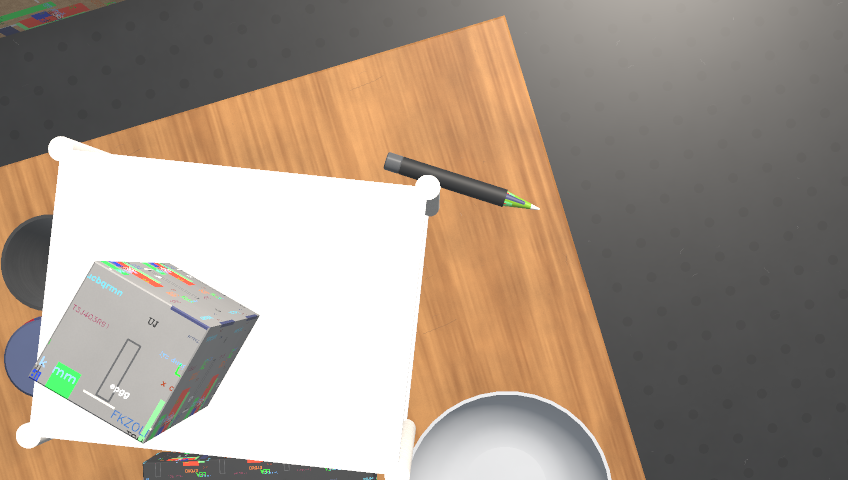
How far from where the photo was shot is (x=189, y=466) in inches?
44.73

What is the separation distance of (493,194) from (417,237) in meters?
0.272

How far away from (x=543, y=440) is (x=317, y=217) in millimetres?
374

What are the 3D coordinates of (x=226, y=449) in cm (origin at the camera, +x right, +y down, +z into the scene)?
(-13.7, 14.5, 92.8)

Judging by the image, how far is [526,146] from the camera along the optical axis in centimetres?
120.9

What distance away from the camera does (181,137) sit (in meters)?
1.212

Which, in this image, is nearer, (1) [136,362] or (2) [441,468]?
(1) [136,362]

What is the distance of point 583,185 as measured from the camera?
6.142ft

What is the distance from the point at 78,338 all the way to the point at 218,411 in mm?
219

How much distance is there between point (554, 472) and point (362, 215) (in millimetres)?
383

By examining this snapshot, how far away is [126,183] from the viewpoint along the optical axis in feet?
3.060

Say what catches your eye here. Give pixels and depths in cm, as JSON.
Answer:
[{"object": "box", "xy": [143, 346], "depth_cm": 72.4}]

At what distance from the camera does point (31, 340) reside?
1.111m

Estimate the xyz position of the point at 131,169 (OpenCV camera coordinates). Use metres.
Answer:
(-0.204, -0.049, 0.933)

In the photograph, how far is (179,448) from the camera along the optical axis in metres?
0.928

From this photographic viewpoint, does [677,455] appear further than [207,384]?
Yes

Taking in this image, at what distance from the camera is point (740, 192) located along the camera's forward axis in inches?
73.62
